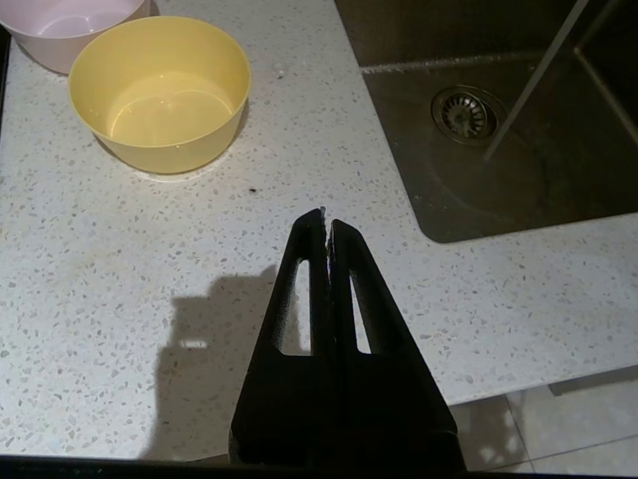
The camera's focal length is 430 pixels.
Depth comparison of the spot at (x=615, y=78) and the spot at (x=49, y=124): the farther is the spot at (x=615, y=78).
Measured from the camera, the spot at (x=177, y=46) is 0.327 m away.
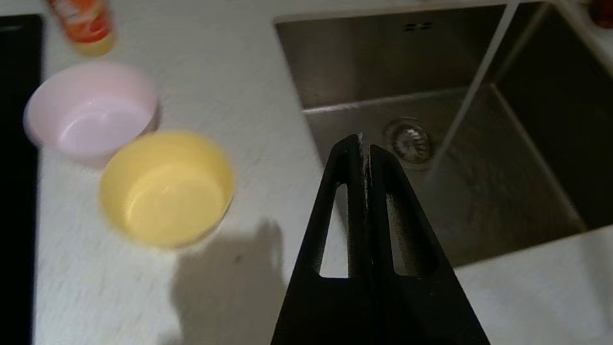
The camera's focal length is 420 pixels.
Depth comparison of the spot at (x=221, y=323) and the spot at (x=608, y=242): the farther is the spot at (x=608, y=242).
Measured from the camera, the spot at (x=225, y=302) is 0.390 m away.
